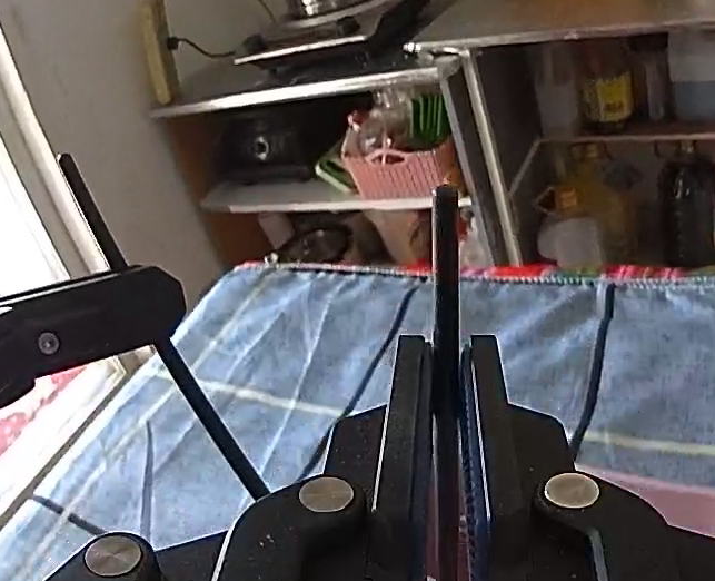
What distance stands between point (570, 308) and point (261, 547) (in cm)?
43.3

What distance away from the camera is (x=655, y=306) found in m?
0.444

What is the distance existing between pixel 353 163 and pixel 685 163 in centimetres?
73.2

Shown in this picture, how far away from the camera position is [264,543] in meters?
0.075

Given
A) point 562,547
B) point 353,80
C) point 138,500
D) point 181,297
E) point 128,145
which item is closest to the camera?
point 562,547

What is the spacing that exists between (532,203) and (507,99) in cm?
23.8

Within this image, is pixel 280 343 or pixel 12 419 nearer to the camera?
pixel 280 343

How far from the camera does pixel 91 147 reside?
132.5 centimetres

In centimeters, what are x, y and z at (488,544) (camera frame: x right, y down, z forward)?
(1.5, 3.1, 7.7)

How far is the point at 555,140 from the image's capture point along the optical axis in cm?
139.5

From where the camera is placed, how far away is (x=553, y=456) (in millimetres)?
91

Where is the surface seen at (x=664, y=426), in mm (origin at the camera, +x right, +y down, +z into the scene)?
(174, 84, 365)

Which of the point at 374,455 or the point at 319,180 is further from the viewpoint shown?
the point at 319,180

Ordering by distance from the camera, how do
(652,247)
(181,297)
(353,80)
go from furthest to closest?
(652,247) > (353,80) > (181,297)

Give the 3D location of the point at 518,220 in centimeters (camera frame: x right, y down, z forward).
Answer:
(31.4, -13.3, 130.9)

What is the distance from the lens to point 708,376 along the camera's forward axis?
378 millimetres

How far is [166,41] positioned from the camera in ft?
4.529

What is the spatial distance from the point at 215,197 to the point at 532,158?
728mm

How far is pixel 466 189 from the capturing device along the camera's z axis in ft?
4.106

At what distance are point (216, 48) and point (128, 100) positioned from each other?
297 millimetres

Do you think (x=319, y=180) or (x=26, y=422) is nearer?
(x=319, y=180)

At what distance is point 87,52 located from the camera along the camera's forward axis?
1.272 meters

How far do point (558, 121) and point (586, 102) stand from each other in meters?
0.074
